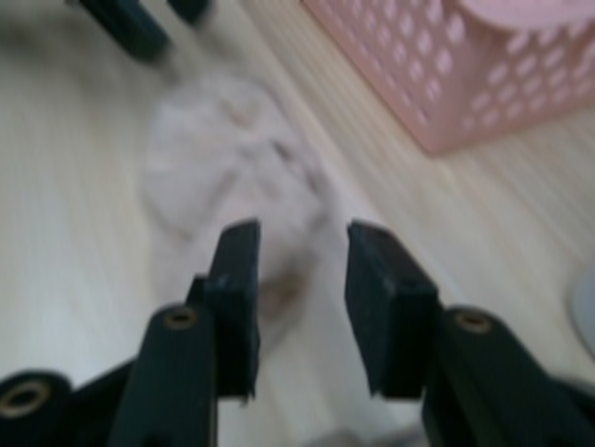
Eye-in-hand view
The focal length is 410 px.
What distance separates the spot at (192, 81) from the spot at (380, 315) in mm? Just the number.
220
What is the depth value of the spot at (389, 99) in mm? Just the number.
235
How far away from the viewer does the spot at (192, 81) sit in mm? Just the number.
253
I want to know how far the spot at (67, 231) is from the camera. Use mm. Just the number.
192
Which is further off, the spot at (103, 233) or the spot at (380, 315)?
spot at (103, 233)
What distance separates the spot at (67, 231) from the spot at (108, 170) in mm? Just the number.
41
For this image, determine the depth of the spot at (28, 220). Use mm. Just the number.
194
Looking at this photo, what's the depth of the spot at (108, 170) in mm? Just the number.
213
